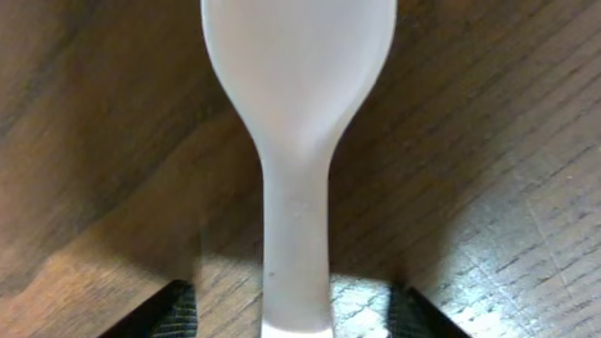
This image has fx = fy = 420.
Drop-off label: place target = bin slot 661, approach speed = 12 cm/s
Input: Could you estimate how far the white utensil @ (297,50) is from the camera? (Unit: mm)
Output: 76 millimeters
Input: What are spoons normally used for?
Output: Spoons are normally used for scooping, stirring or eating food.
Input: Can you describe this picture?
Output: A pale utensil that looks like a spoon lies on a dark, grained surface, with two dark gripper tips at the bottom edge and a shiny reflection at the lower right.
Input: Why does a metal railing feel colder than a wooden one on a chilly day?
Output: Metal conducts heat away from your hand faster than wood does.
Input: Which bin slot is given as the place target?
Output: The place target is bin slot 661.
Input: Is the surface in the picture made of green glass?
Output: No, it looks like brown wood.
Input: Estimate how far from the lens the table @ (564,126) is. (Unit: mm)
Output: 80 millimeters
